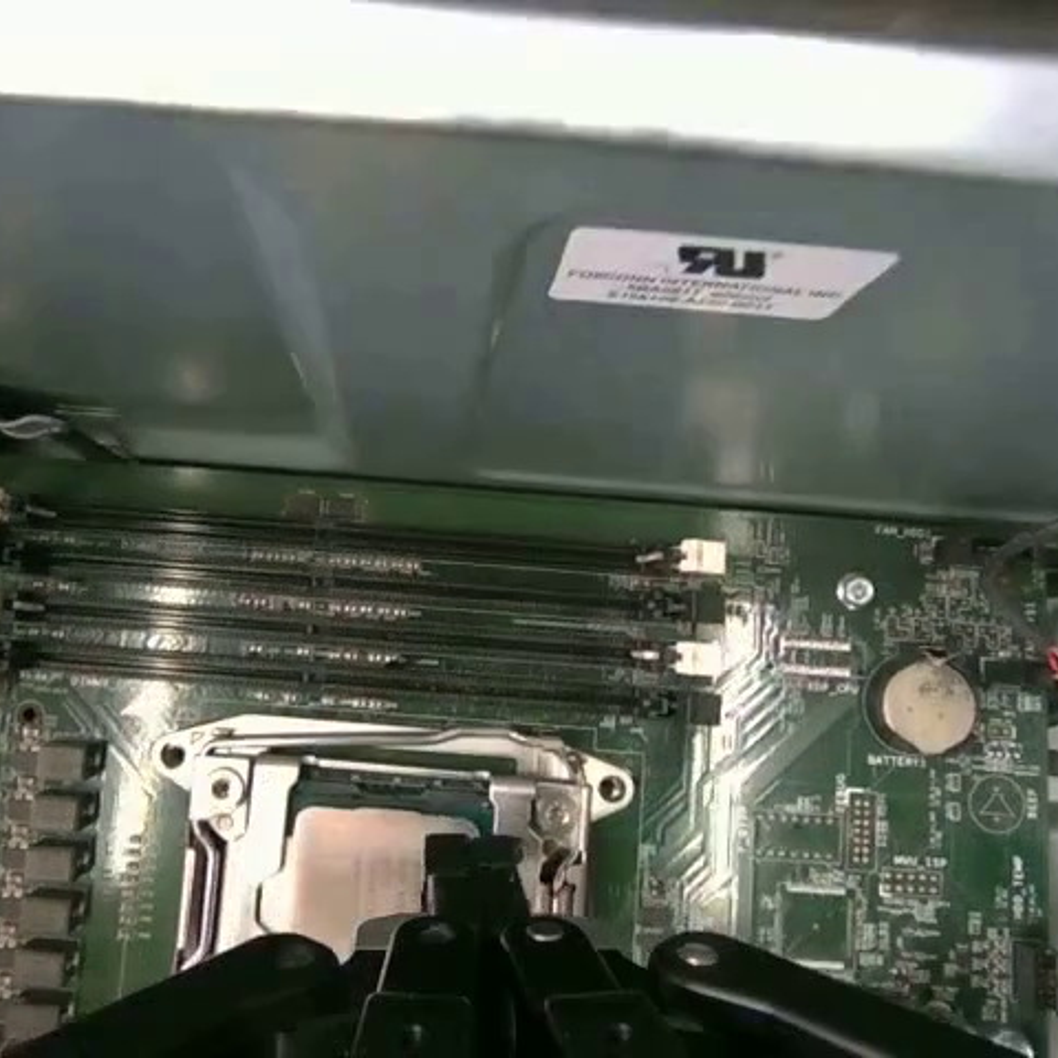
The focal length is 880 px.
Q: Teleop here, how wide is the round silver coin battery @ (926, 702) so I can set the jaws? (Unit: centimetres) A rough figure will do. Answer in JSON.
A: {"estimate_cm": 2}
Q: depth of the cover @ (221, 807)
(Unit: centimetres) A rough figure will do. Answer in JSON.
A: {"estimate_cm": 18}
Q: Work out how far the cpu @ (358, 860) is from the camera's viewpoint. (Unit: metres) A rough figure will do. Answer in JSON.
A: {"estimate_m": 0.18}
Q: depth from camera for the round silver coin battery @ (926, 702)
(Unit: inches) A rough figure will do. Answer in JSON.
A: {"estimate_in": 7}
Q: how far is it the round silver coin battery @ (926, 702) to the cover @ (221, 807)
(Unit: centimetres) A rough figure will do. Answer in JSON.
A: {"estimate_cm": 15}
